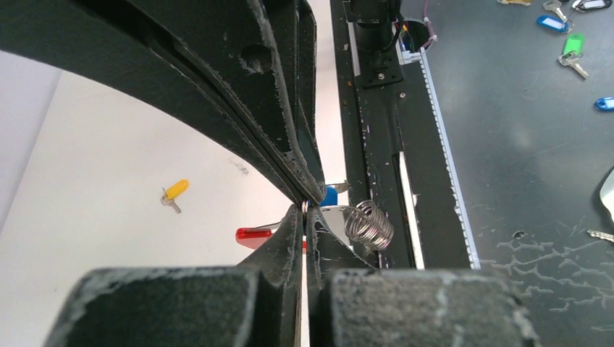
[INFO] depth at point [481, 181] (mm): 446
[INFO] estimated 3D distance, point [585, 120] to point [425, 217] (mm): 273
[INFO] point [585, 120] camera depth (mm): 447
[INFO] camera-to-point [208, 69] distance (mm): 73
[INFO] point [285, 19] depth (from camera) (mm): 105
